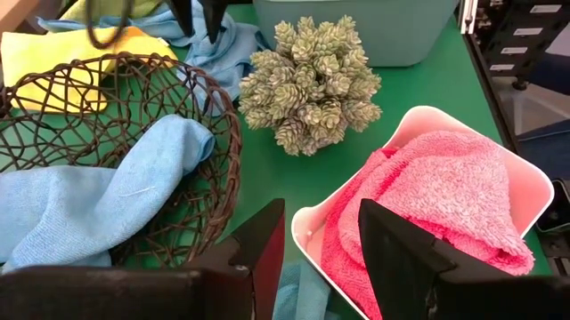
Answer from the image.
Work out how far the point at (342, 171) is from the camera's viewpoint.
35.2cm
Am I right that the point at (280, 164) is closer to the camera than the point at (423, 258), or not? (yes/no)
No
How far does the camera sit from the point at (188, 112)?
37.3cm
